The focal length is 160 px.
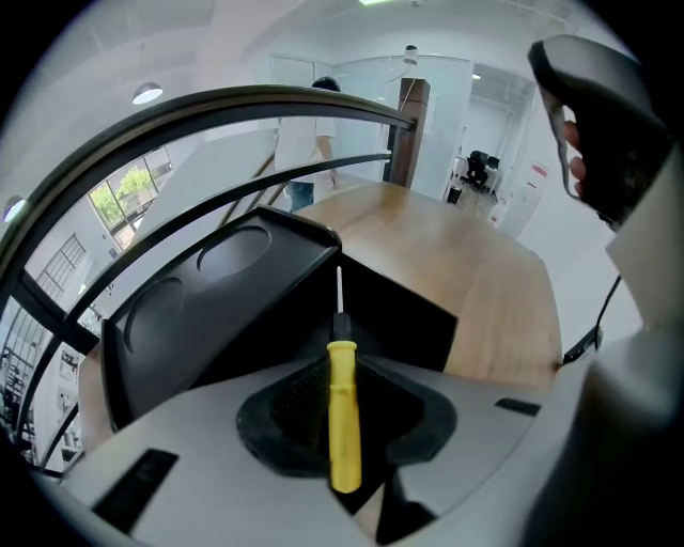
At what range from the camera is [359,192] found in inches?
17.97

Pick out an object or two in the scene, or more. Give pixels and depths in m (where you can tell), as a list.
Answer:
- open black box (213, 321): 0.105 m
- dark metal railing (213, 118)
- yellow handle (342, 412): 0.086 m

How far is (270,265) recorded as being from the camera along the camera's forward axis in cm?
14.1

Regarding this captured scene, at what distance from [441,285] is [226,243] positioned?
0.299 meters

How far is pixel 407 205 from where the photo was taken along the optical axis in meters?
0.408

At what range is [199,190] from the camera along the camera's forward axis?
1202mm

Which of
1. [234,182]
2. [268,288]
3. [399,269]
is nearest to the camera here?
[268,288]

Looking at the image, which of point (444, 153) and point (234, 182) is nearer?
point (234, 182)

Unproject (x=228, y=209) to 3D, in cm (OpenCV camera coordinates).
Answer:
(-119.9, -73.1, 148.7)

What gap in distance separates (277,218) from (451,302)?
263 mm

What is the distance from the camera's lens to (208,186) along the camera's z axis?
125.3 cm

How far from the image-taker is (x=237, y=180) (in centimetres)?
143.0

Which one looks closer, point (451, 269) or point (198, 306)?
point (198, 306)

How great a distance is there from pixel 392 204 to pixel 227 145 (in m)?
1.859

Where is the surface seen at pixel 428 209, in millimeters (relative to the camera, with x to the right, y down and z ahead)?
(251, -187, 399)

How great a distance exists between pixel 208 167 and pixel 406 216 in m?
1.906

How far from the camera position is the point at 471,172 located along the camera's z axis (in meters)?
3.144

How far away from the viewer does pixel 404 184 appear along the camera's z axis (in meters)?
1.060
